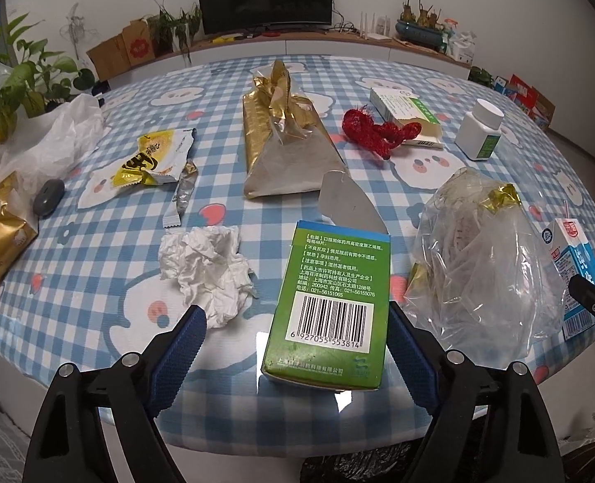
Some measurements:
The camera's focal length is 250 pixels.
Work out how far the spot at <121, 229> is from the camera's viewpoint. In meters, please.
0.183 m
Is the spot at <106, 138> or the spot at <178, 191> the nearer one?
the spot at <178, 191>
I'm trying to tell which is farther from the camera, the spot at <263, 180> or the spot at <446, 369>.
the spot at <263, 180>
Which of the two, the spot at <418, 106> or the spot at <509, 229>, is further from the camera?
the spot at <418, 106>
